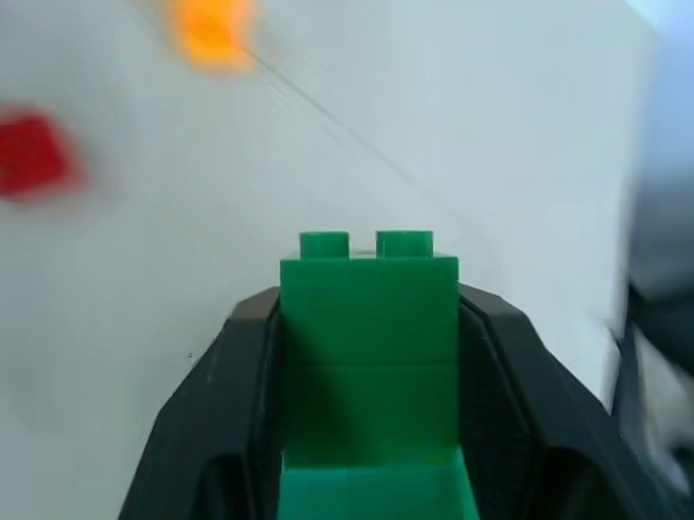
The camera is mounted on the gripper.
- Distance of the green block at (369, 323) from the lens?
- About 8.2 centimeters from the camera.
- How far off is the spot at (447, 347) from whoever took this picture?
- Somewhere near 8.3 centimeters.
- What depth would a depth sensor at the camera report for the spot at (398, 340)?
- Looks like 8.2 centimeters.
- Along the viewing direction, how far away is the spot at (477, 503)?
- Maybe 7.6 centimeters.
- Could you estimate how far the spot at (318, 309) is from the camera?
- Estimated at 8.1 centimeters.
